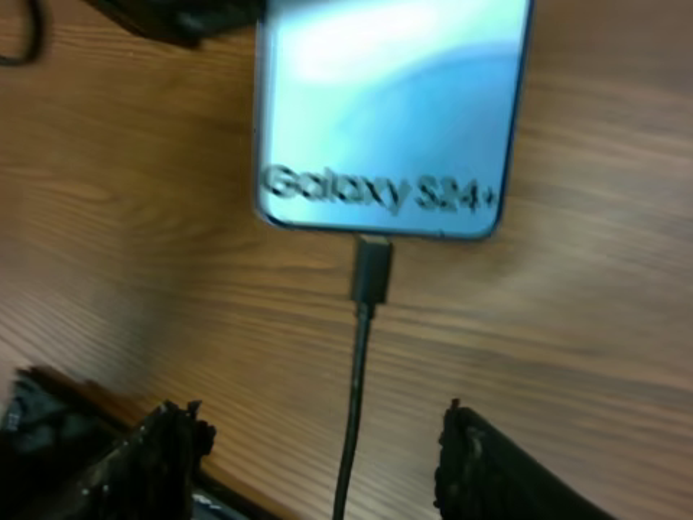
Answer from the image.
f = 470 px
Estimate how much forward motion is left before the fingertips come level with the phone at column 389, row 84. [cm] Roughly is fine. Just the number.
7
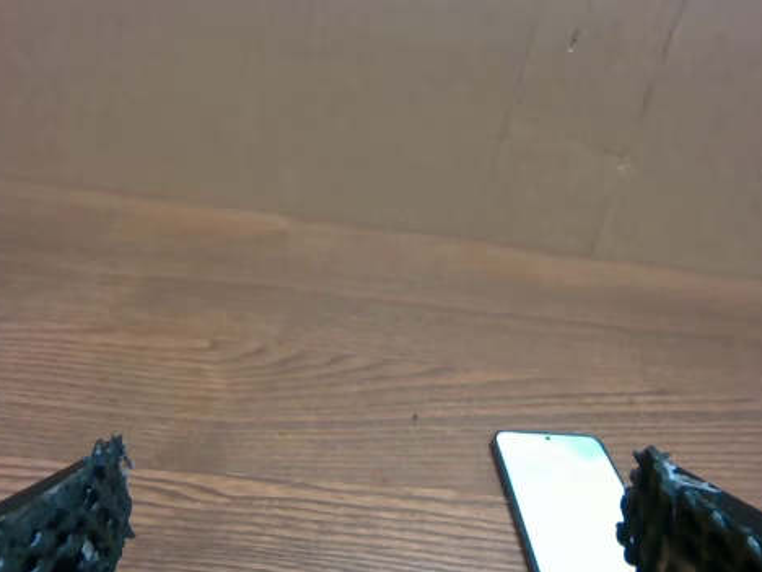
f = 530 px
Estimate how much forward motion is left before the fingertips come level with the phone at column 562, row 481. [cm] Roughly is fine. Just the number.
16
